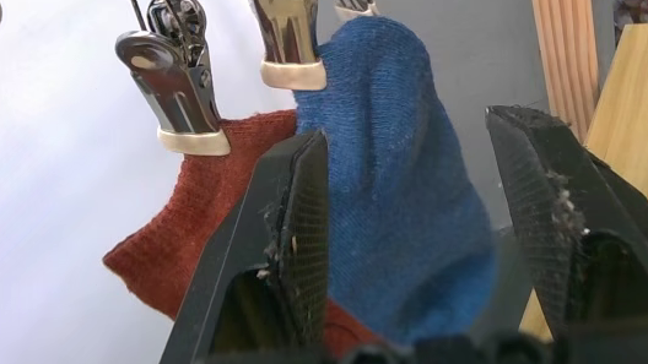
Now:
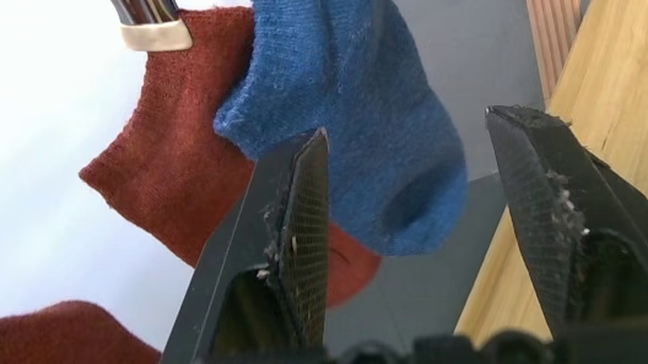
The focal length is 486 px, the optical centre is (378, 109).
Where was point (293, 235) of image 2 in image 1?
on the gripper
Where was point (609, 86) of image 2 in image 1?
[633, 167]
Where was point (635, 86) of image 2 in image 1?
out of view
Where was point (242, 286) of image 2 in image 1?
on the gripper
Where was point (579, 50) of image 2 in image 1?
[600, 127]
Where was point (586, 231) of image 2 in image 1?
on the gripper
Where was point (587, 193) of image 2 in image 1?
on the gripper
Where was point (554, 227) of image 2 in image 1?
on the gripper
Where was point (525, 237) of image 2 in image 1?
on the gripper
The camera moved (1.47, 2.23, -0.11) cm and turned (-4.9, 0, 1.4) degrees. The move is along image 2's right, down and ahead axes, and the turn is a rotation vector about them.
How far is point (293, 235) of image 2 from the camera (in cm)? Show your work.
Match in image 1: it moves with the camera, so can't triangulate
Estimated depth ~ 7.2 cm
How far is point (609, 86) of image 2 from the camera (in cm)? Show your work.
Match in image 1: (633, 167)
Lens distortion: small
Corrected for the turn = (633, 167) rotated by (4.9, 0, -1.4) degrees = (632, 119)
Disparity in y = 119 - 86 = 33 px
Pixels from centre = 119 - 109 = 10 px
Depth = (focal length * move down - pixels from centre * move ahead) / disparity = (486 * 2.23 - 10 * (-0.11)) / 33 = (1083.78 - (-1.1)) / 33 = 1084.88 / 33 = 32.9 cm
